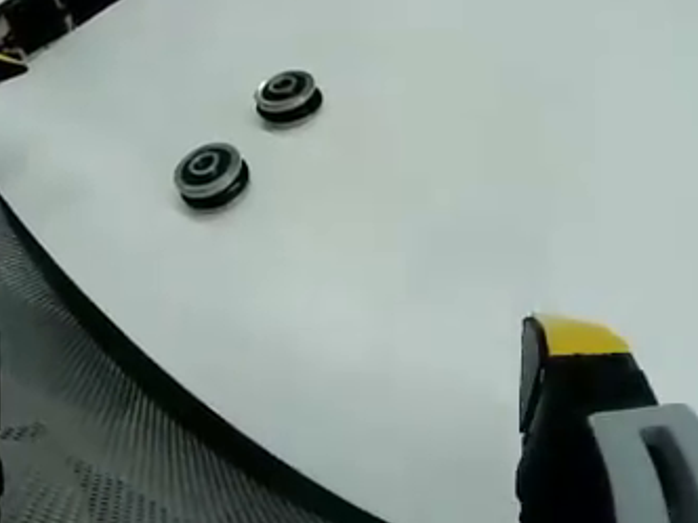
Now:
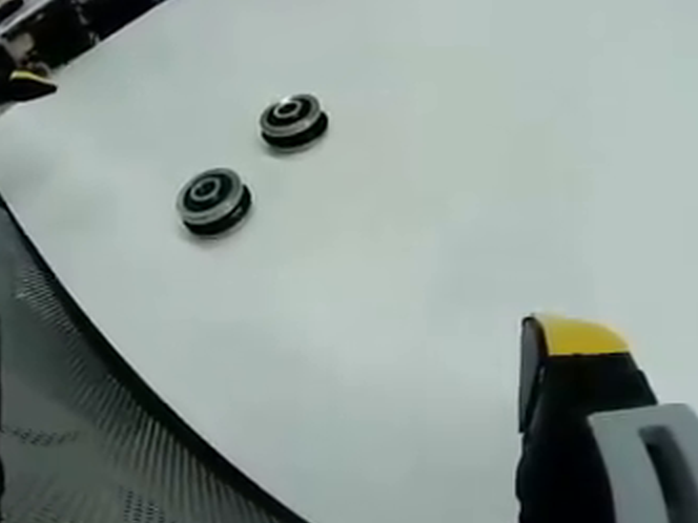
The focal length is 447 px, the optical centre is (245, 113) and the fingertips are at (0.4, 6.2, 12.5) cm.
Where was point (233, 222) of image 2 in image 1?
[231, 197]
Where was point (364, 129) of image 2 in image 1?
[357, 107]
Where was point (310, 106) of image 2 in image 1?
[304, 82]
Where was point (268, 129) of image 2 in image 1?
[262, 103]
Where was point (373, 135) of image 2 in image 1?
[365, 114]
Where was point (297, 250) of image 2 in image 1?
[298, 224]
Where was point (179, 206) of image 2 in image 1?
[177, 180]
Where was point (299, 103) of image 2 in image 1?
[294, 79]
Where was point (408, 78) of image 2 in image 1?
[399, 58]
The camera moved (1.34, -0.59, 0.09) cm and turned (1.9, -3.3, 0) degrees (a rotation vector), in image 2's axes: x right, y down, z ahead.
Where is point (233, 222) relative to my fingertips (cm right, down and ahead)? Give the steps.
In image 1: (231, 197)
Lens distortion: small
Corrected for the turn = (231, 197) rotated by (-1.9, 3.3, 0) degrees = (257, 212)
Parallax in x = 257 − 233 = 24 px
Pixels from centre = 257 − 245 = 12 px
Depth = (focal length × move right − pixels from centre × move ahead) ÷ parallax = (447 × 1.34 − 12 × 0.09) ÷ 24 = (598.98 − 1.08) ÷ 24 = 597.9 ÷ 24 = 24.9 cm
Right of the camera ≈ -0.7 cm
Down from the camera ≈ 6.3 cm
From the fingertips = (right, down, depth) − fingertips = (-0.7, 6.3, 24.9) − (0.4, 6.2, 12.5) = (-1.1, 0.1, 12.4) cm
Between the fingers? no
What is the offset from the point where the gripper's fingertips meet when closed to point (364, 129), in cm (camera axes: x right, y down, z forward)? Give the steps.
In image 1: (357, 107)
Lens distortion: small
Corrected for the turn = (357, 107) rotated by (-1.9, 3.3, 0) degrees = (385, 122)
Parallax in x = 385 − 364 = 21 px
Pixels from centre = 385 − 245 = 140 px
Depth = (focal length × move right − pixels from centre × move ahead) ÷ parallax = (447 × 1.34 − 140 × 0.09) ÷ 21 = (598.98 − 12.6) ÷ 21 = 586.38 ÷ 21 = 27.9 cm
Right of the camera ≈ 7.6 cm
Down from the camera ≈ 1.0 cm
From the fingertips = (right, down, depth) − fingertips = (7.6, 1.0, 27.9) − (0.4, 6.2, 12.5) = (7.2, -5.2, 15.4) cm
Between the fingers? no
